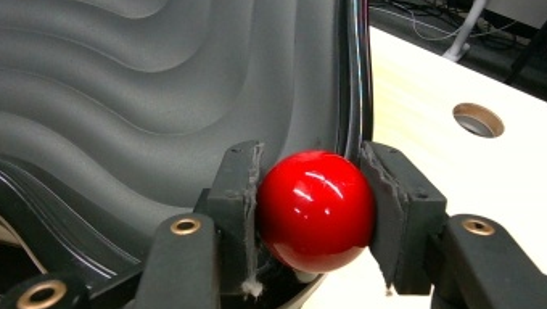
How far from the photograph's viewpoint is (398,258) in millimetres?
77

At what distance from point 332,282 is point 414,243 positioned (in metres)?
0.16

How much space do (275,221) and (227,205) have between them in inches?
0.72

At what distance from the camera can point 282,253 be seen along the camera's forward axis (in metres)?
0.09

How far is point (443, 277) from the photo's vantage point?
0.228 feet

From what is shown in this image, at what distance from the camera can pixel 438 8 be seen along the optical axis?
6.093 feet

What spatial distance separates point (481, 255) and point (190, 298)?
50mm

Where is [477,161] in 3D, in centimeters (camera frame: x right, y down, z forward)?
(17.8, 0.6, 30.1)

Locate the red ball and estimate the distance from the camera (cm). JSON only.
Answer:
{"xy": [314, 211], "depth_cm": 8.5}

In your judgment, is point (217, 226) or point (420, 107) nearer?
point (217, 226)

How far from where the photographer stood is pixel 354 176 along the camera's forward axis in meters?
0.09

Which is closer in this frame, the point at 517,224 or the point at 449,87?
the point at 517,224

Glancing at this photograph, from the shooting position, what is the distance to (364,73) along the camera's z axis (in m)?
0.16

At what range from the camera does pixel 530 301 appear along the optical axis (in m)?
0.05

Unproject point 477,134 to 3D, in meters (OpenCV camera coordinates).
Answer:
(0.199, -0.020, 0.336)

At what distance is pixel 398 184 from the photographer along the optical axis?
80 millimetres

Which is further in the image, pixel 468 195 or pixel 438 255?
pixel 468 195

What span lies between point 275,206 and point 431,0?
2.22 metres
